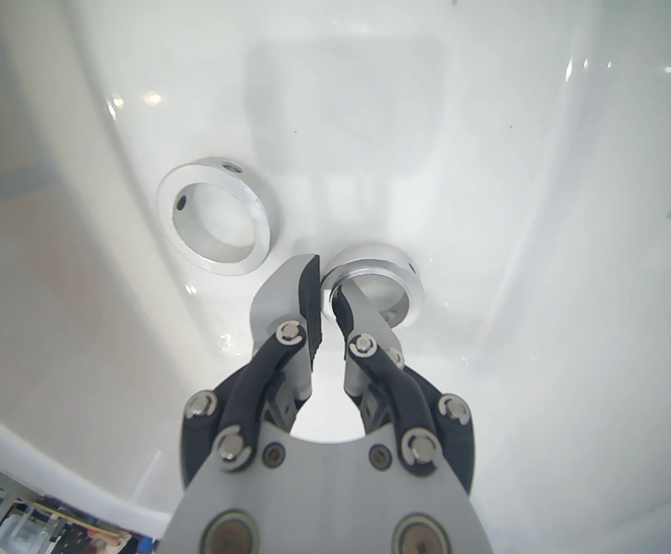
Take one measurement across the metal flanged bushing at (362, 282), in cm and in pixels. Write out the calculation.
True span ≈ 4.5 cm
Endpoints: (322, 278), (422, 288)
Span in the image = √((422 − 322)² + (288 − 278)²) = 100 px
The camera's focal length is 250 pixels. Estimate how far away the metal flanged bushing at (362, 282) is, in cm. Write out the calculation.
Depth = focal length × true span / span in the image = 250 × 4.5 / 100 = 11.2 cm
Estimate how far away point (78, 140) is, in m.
0.104
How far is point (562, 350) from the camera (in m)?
0.135
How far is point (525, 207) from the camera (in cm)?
9.7
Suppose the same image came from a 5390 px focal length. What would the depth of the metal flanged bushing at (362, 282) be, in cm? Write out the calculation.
Depth = focal length × true span / span in the image = 5390 × 4.5 / 100 = 242.6 cm
